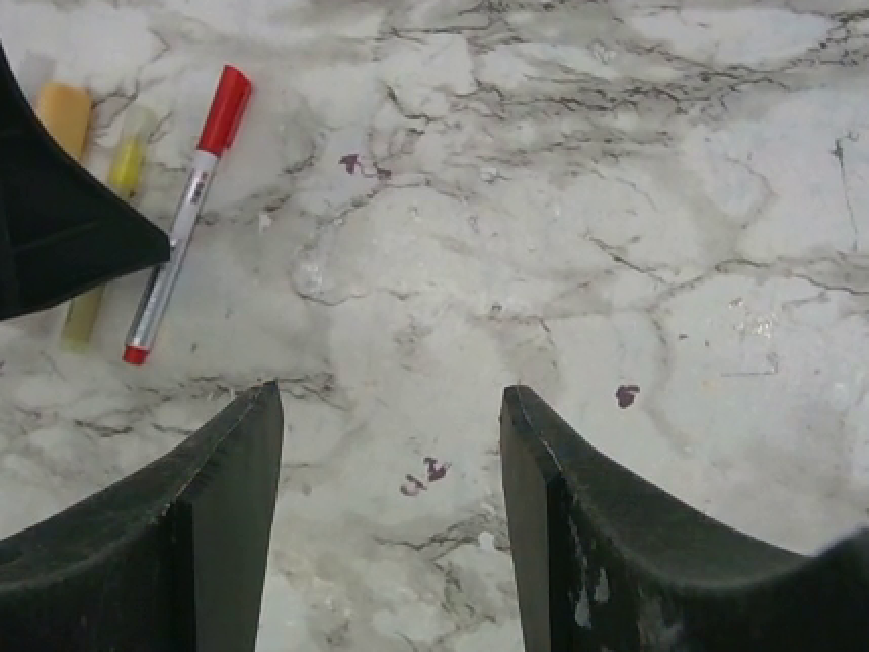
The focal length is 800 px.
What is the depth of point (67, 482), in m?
0.35
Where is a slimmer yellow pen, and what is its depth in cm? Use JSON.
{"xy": [140, 120], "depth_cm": 37.6}
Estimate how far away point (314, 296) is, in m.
0.34
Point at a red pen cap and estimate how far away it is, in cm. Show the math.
Position in the image: (231, 100)
Opposite edges: (213, 152), (240, 71)
Span in pixels = sqrt((240 - 213)^2 + (152 - 71)^2) = 85 px
True span: about 3.9 cm
Depth = focal length * true span / span in pixels = 800 * 3.9 / 85 = 36.7 cm
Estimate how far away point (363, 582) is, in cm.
31.0
